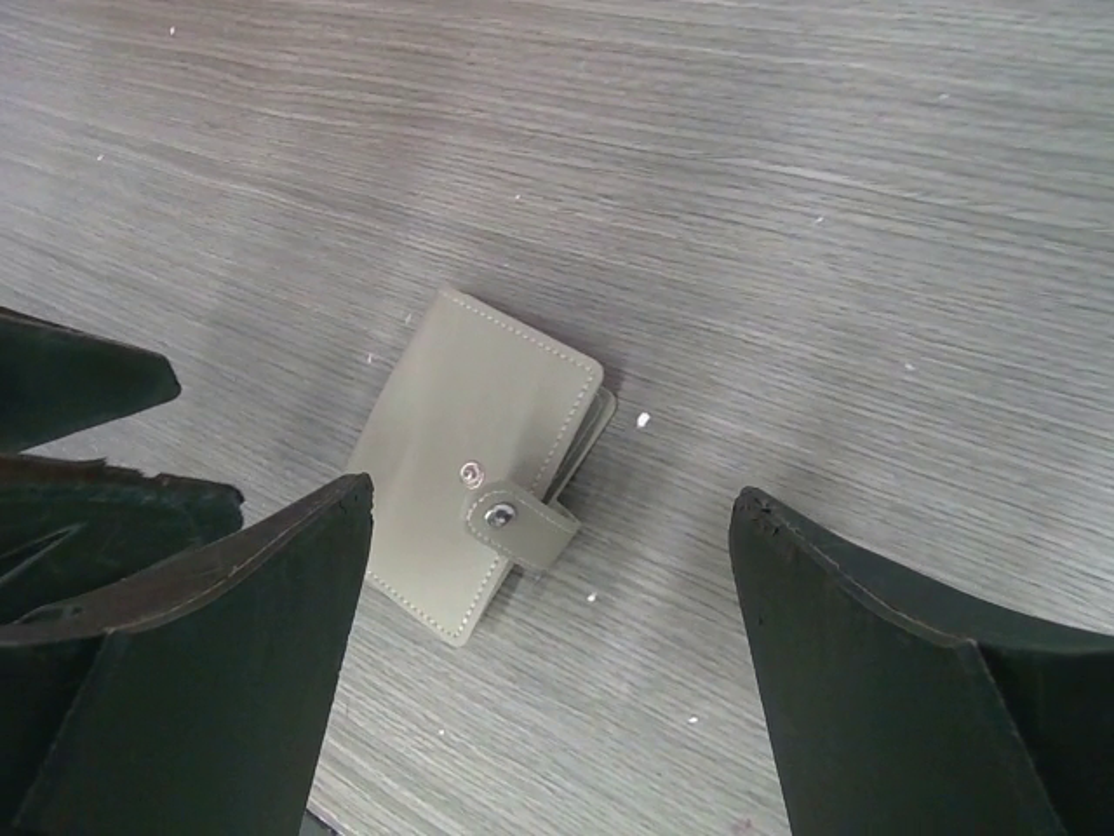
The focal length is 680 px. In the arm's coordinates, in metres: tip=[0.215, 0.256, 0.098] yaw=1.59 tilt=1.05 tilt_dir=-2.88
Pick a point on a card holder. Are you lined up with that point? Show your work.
Card holder: at (489, 413)
Spot straight below the gripper: (649, 500)
Error right in the picture: about -0.046 m
Error up in the picture: about 0.028 m
Picture right, in the arm's axes = (cos(yaw), sin(yaw)) = (cos(1.59), sin(1.59)) = (-0.019, 1.000)
Picture up, in the arm's axes = (-sin(yaw), cos(yaw)) = (-1.000, -0.019)
Move = error right * picture right + error up * picture up = -0.046 * (-0.019, 1.000) + 0.028 * (-1.000, -0.019) = (-0.027, -0.047) m
New position = tip + move = (0.215, 0.256) + (-0.027, -0.047) = (0.188, 0.209) m
Distance to move = sqrt((-0.027)^2 + (-0.047)^2) = 0.054 m
Lined up (within 0.02 m)? 0.054 >= 0.02, so no
